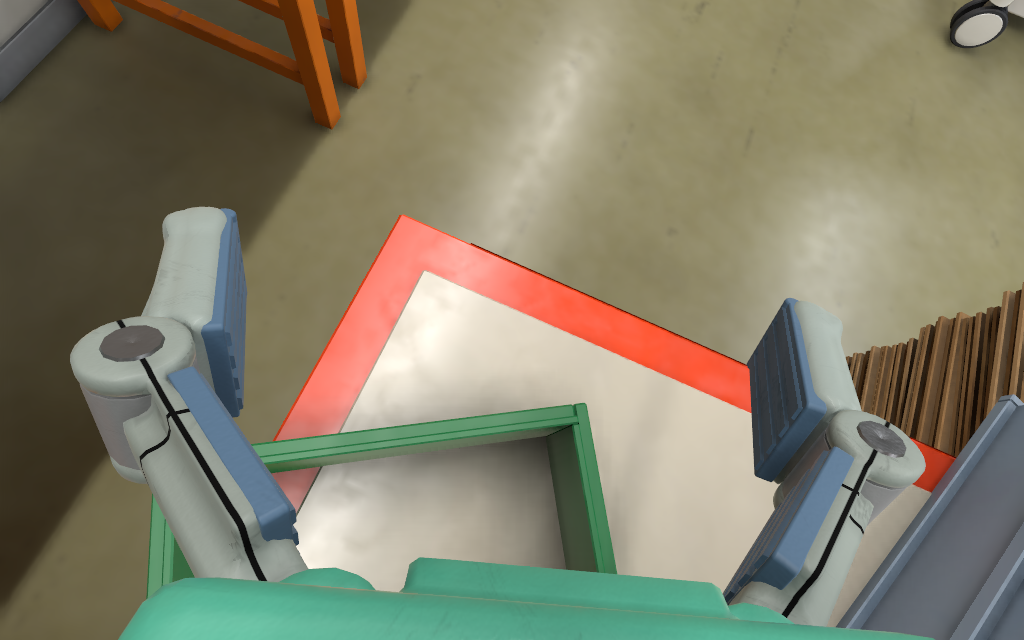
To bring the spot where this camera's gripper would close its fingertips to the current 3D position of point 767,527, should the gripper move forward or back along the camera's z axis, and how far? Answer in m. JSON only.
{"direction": "back", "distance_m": 0.038}

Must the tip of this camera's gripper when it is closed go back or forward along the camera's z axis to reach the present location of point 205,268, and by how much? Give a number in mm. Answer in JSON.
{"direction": "back", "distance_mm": 34}

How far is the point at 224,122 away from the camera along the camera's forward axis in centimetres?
133.9

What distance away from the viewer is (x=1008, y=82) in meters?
1.845

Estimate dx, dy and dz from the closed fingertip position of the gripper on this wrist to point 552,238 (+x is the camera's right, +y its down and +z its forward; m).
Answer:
(0.106, -0.210, 1.252)

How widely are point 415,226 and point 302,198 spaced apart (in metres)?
1.088

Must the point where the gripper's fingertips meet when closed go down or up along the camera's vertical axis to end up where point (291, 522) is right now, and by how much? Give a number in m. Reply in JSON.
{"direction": "down", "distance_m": 0.031}

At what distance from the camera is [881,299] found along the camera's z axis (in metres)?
1.478

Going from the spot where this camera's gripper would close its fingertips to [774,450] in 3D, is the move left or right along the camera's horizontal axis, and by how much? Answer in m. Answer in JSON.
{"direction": "right", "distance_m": 0.050}

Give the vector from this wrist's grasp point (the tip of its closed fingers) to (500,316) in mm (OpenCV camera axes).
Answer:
(-9, 4, 211)

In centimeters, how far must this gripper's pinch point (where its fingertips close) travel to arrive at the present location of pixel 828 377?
6.8

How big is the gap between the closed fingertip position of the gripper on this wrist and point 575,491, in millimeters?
169

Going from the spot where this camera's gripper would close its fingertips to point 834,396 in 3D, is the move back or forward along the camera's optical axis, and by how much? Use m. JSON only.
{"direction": "back", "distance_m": 0.030}

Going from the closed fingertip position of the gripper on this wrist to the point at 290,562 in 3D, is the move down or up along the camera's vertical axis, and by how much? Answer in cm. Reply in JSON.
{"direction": "down", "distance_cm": 3.5}

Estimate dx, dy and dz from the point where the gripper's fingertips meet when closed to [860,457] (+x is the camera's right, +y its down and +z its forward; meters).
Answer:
(0.056, 0.029, -0.041)

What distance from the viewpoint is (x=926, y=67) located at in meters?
1.805

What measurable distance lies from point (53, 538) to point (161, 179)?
2.656 ft

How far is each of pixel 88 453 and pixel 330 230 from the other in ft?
2.251

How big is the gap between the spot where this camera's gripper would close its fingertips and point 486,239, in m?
1.241

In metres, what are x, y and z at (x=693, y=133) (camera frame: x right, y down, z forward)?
(0.544, -0.559, 1.560)
